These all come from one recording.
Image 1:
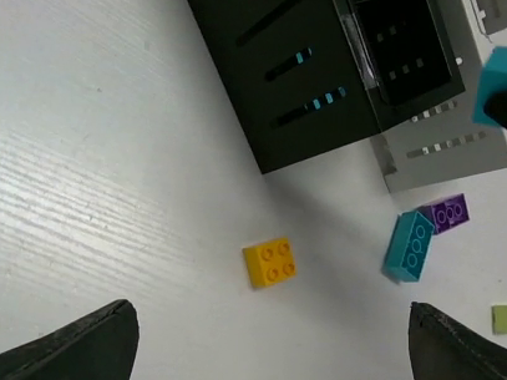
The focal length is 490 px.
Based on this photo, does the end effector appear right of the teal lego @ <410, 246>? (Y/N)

N

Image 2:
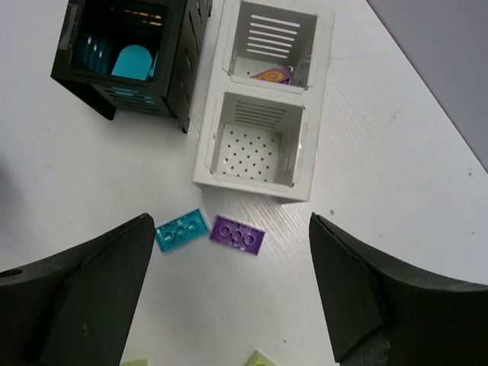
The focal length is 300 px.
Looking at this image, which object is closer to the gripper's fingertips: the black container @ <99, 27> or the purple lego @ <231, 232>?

The purple lego

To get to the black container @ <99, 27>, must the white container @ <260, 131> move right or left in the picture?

Left

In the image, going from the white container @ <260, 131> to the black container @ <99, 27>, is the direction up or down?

Up

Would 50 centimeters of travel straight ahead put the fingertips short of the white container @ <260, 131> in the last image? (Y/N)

N

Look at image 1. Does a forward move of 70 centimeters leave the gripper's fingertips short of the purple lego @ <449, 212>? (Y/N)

N

